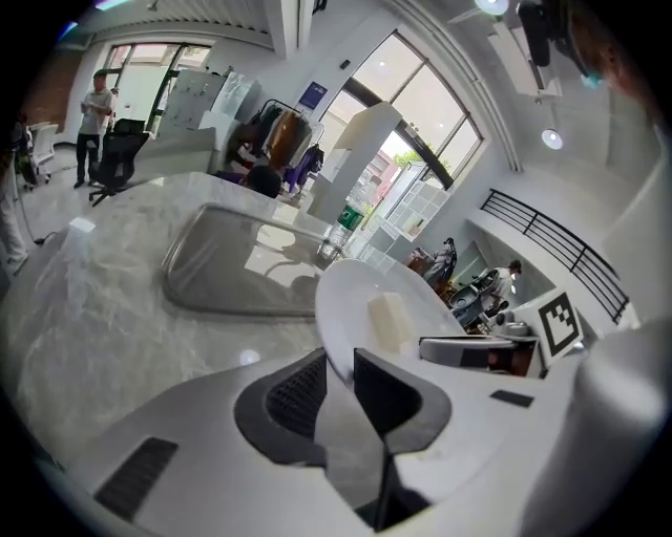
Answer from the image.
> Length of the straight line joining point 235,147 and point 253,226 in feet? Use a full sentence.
Measured point to point, point 235,147 and point 253,226 are 8.4 ft apart.
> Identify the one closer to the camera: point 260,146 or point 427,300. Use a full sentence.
Of point 260,146 and point 427,300, the camera is closer to point 427,300.
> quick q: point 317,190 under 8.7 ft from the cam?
Yes.
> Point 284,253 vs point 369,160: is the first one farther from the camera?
No.
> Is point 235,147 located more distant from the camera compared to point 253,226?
Yes.
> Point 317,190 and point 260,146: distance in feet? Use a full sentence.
The direct distance between point 317,190 and point 260,146 works out to 3.7 ft.
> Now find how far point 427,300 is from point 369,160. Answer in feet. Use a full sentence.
Point 427,300 lies at a distance from point 369,160 of about 5.2 ft.
